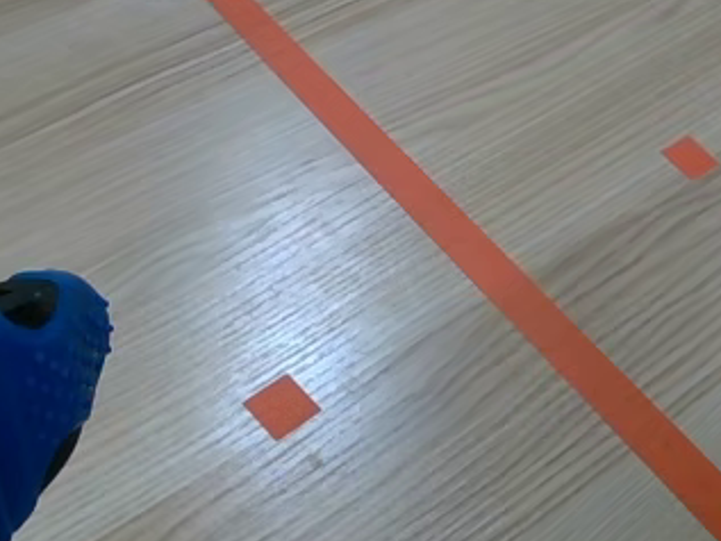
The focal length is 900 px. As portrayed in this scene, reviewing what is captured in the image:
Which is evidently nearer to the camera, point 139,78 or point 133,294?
point 133,294

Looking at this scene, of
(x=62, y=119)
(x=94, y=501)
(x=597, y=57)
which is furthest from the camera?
(x=597, y=57)

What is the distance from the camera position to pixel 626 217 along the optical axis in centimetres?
37.6

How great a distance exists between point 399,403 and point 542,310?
7.0cm

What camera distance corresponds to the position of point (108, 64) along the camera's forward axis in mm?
413

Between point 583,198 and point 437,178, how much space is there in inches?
2.46

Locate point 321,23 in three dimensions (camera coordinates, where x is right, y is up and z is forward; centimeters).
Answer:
(-1.9, 12.0, 43.4)

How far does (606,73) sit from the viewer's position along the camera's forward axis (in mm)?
425

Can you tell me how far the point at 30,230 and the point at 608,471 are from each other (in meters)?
0.240

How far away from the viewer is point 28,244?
355 mm

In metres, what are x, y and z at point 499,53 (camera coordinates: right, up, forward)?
(0.066, 0.104, 0.429)

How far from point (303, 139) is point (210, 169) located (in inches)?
1.70

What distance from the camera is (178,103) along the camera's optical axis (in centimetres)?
40.1

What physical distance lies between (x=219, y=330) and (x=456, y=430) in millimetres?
95

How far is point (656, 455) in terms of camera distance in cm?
31.6

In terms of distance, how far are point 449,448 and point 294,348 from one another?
0.223 ft

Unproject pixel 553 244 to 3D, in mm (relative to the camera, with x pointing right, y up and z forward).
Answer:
(79, 11, 367)

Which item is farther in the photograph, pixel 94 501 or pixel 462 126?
pixel 462 126

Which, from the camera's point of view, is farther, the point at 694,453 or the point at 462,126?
the point at 462,126

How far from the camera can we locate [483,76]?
420mm

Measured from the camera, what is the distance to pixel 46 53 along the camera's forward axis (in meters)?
0.416

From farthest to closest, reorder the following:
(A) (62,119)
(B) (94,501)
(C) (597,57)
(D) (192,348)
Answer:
1. (C) (597,57)
2. (A) (62,119)
3. (D) (192,348)
4. (B) (94,501)

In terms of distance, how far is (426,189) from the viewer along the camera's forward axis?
380mm
